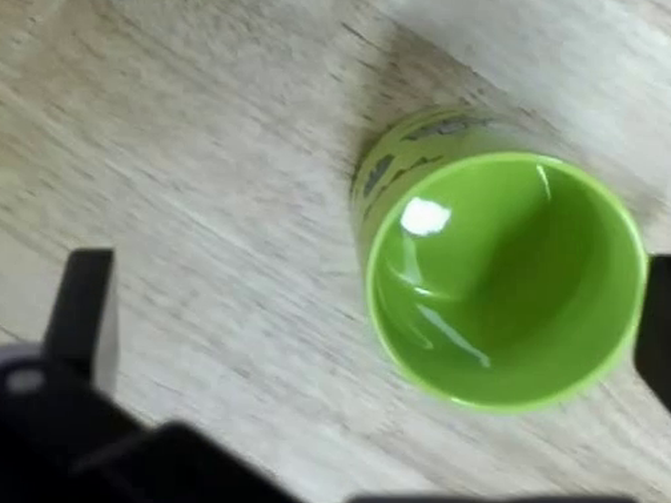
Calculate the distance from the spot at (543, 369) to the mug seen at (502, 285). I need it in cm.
Roughly 6.6 centimetres.
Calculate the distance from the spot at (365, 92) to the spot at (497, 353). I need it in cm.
Roughly 11.2 centimetres.
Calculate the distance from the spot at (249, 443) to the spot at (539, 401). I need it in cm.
Roughly 15.3 centimetres.
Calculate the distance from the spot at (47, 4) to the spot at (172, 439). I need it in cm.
Roughly 31.4 centimetres.
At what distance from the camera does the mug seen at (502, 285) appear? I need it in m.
Approximately 0.399 metres.
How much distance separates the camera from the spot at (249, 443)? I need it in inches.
The spot at (249, 443) sits about 17.0 inches away.
